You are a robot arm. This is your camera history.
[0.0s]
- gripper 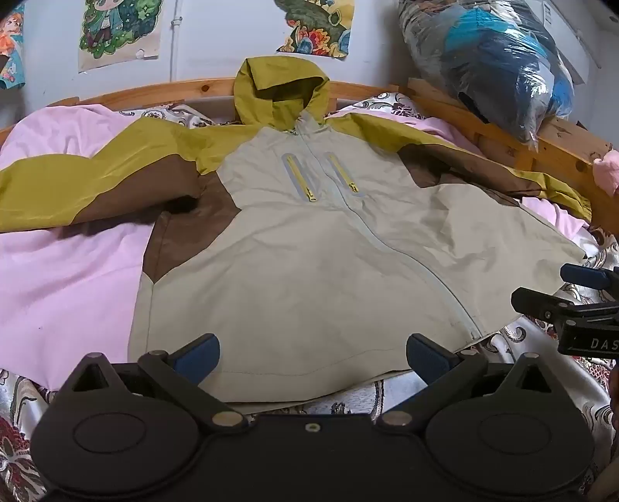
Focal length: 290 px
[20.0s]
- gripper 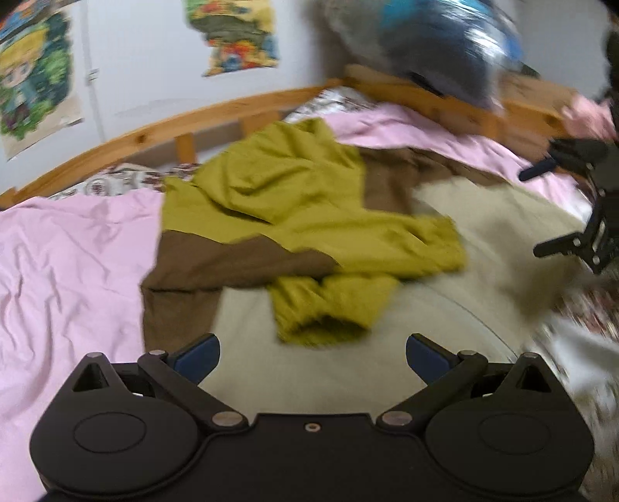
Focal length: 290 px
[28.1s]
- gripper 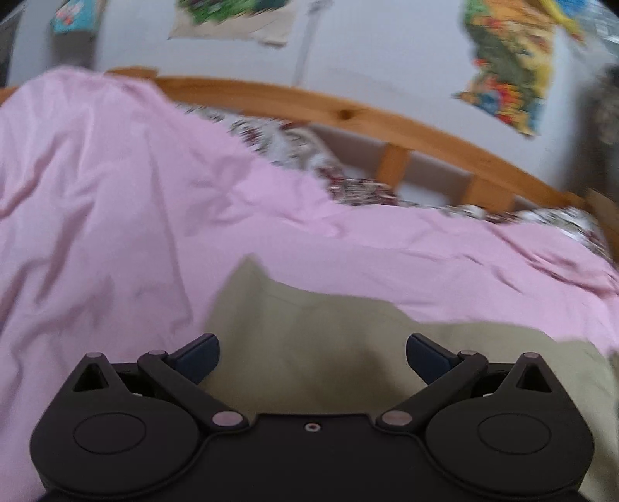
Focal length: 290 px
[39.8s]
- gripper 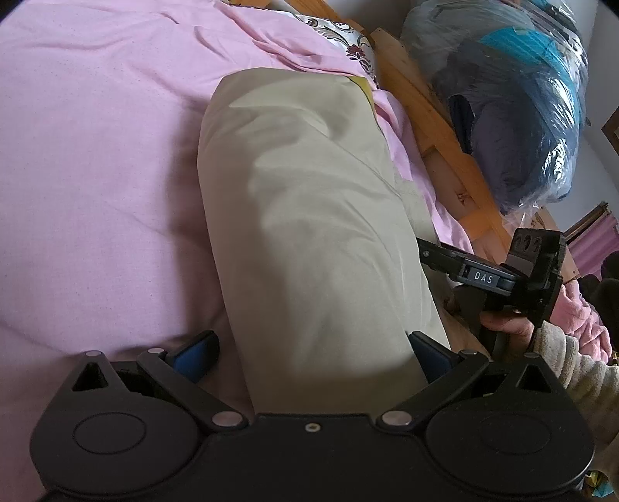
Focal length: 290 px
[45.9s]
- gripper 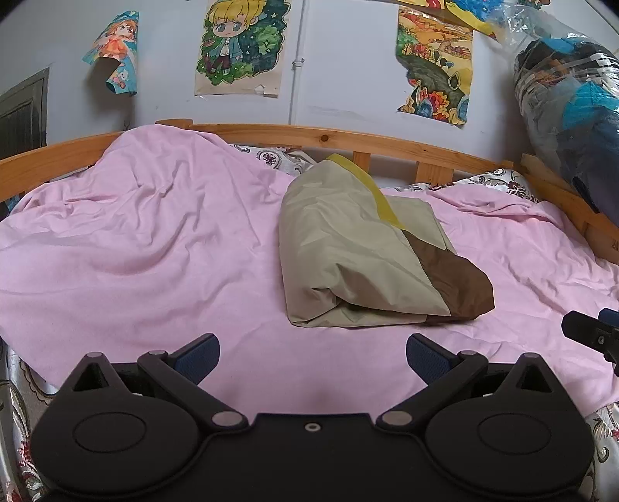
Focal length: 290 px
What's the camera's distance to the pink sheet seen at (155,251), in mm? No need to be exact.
309 millimetres

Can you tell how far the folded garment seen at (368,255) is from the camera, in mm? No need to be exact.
323 millimetres

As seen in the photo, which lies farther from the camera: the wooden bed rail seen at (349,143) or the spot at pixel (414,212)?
the wooden bed rail seen at (349,143)

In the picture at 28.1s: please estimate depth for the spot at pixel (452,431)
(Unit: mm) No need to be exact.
52 millimetres

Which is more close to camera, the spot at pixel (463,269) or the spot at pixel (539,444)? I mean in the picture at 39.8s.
the spot at pixel (539,444)

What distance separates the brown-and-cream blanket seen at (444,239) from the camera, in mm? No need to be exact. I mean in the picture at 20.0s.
321 millimetres

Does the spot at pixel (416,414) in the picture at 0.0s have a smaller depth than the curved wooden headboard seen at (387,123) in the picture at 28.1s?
yes

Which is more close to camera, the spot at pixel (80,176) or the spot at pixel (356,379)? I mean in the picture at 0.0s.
the spot at pixel (356,379)

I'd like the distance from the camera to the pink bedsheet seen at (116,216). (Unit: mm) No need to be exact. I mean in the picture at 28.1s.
196 millimetres

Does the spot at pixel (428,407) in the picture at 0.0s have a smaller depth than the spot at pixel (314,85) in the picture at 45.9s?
yes

